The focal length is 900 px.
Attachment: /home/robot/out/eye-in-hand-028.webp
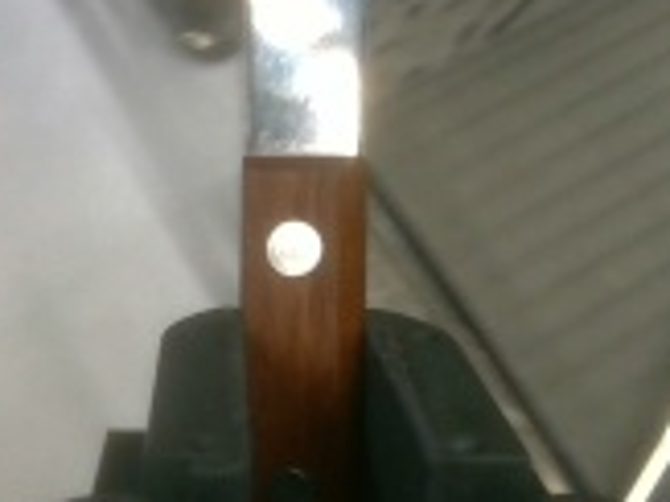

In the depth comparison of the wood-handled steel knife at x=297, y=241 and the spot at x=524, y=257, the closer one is the wood-handled steel knife at x=297, y=241.
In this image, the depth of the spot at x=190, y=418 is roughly 7.2 cm.
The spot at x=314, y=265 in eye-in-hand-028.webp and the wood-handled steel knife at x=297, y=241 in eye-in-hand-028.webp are 0.3 cm apart.
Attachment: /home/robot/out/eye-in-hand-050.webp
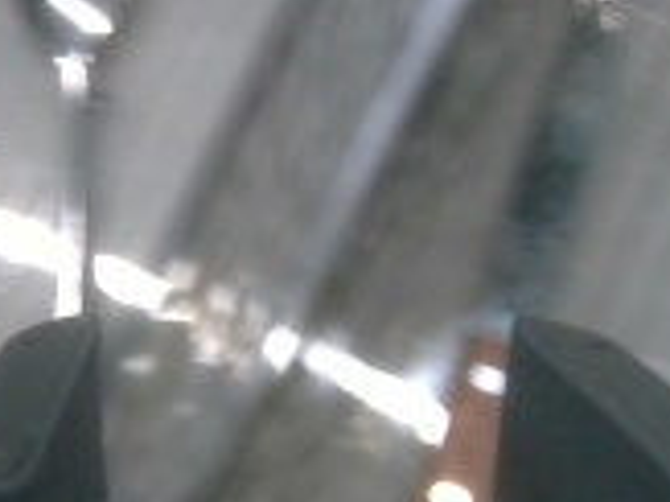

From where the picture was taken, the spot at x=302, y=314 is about 22.2 cm away.
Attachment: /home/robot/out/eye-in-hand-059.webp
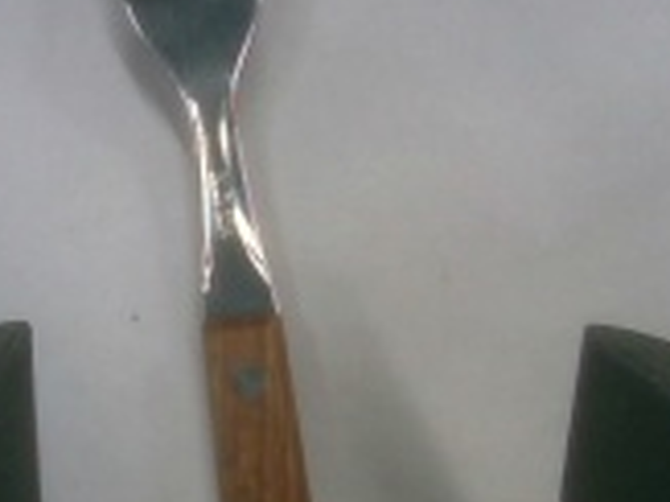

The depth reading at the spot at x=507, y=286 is 15.6 cm.
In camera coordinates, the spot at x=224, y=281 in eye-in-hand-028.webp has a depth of 23.1 cm.
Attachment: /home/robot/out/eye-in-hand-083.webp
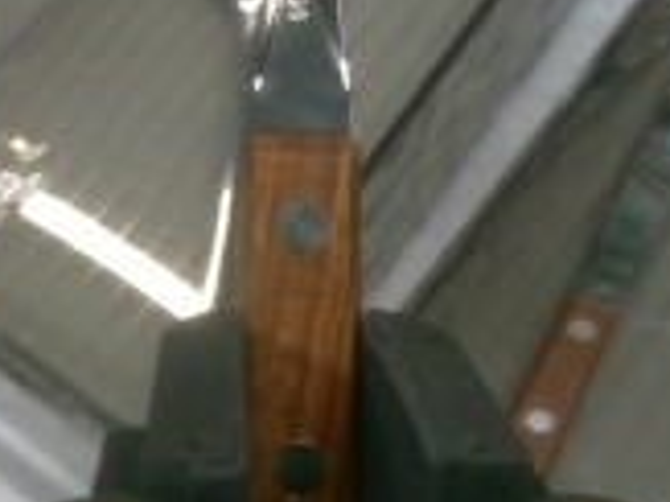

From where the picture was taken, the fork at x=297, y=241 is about 8.6 cm away.
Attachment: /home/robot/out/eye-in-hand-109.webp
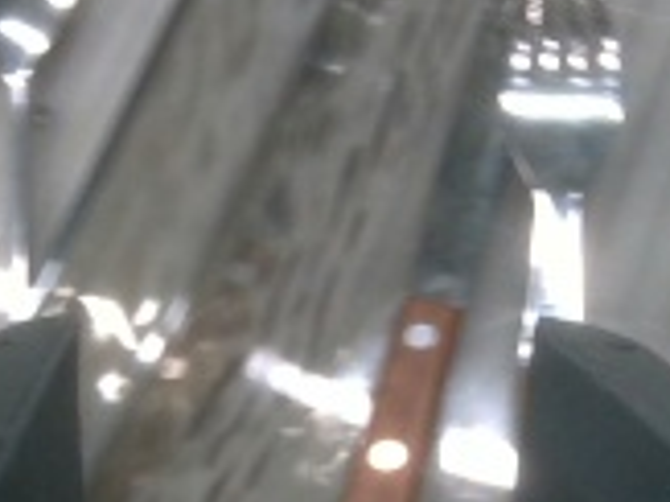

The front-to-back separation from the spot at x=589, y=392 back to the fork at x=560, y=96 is 14.0 cm.
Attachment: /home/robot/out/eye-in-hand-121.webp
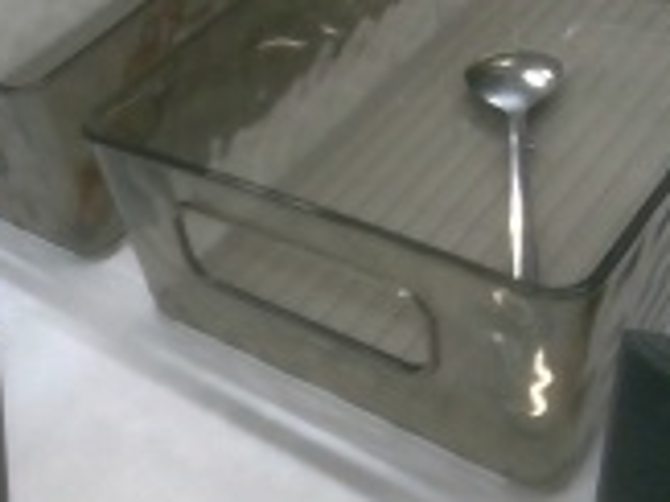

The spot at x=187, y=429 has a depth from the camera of 26.8 cm.
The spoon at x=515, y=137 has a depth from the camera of 34.8 cm.
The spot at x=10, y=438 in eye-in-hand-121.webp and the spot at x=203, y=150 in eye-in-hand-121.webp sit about 11.6 cm from each other.
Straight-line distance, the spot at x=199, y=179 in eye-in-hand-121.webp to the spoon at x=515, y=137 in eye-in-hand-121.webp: 15.5 cm.
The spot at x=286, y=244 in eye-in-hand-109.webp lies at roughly 22.1 cm from the camera.
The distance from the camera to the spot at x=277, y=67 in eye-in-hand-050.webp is 25.2 cm.
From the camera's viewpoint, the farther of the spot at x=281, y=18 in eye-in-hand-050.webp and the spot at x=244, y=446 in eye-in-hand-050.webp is the spot at x=281, y=18 in eye-in-hand-050.webp.
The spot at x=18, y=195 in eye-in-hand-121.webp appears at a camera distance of 32.8 cm.
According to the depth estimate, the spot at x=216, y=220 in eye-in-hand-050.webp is 23.5 cm from the camera.
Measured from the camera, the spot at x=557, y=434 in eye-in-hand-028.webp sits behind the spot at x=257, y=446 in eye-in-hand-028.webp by 14.0 cm.
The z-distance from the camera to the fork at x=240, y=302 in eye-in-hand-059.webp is 14.7 cm.
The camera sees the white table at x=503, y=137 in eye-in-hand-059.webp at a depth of 16.4 cm.
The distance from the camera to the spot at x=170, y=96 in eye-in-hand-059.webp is 16.5 cm.
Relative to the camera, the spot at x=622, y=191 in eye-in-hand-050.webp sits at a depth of 22.6 cm.
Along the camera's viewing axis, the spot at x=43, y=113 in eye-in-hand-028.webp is 24.5 cm out.
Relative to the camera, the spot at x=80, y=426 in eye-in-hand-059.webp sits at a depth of 14.7 cm.
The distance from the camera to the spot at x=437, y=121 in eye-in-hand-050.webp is 23.9 cm.
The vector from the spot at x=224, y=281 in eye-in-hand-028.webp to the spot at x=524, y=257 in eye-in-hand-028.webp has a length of 7.9 cm.
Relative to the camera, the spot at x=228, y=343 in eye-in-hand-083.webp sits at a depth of 8.7 cm.
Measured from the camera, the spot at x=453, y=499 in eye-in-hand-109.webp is 19.2 cm away.
